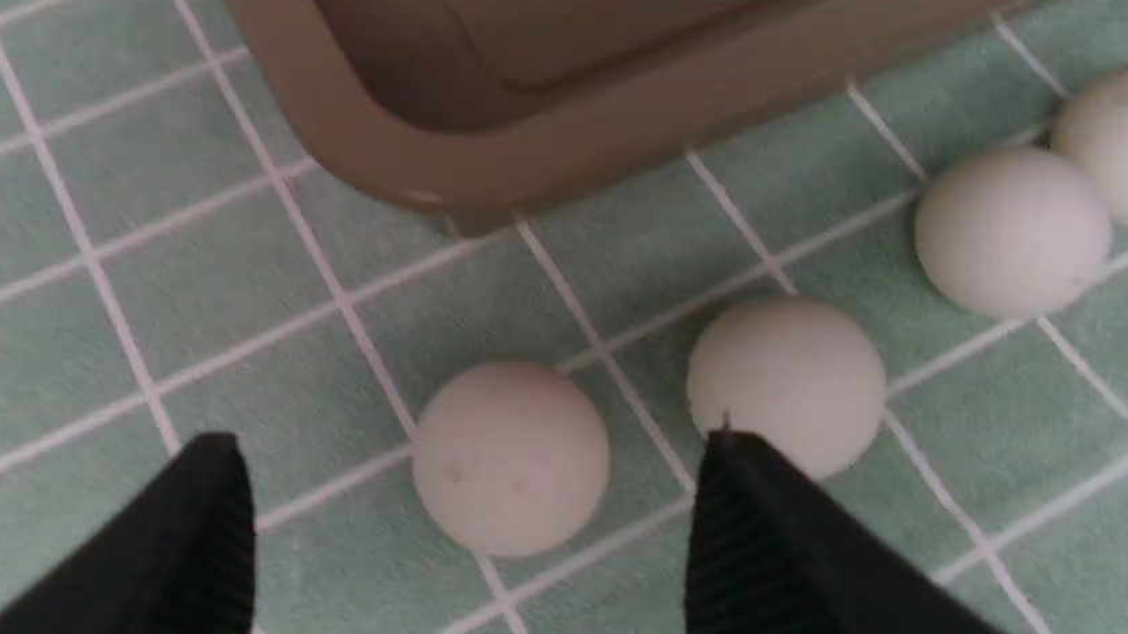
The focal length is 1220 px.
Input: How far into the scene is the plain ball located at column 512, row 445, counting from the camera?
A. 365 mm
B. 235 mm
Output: B. 235 mm
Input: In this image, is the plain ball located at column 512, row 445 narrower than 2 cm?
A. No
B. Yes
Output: A. No
